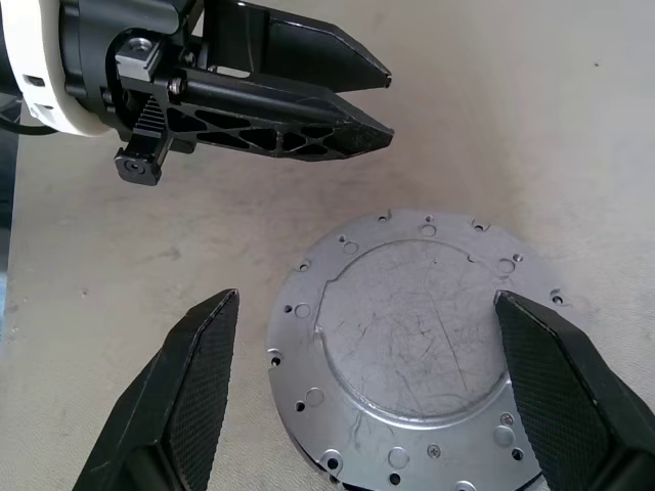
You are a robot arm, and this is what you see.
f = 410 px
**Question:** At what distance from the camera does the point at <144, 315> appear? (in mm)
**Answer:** ~173mm

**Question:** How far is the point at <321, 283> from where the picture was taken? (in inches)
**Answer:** ~4in

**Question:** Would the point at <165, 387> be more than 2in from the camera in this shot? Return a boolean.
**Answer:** true

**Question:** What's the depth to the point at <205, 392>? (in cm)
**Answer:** ~8cm

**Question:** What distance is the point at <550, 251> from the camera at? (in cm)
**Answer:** ~16cm

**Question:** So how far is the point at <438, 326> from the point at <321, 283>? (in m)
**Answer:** ~0.03m

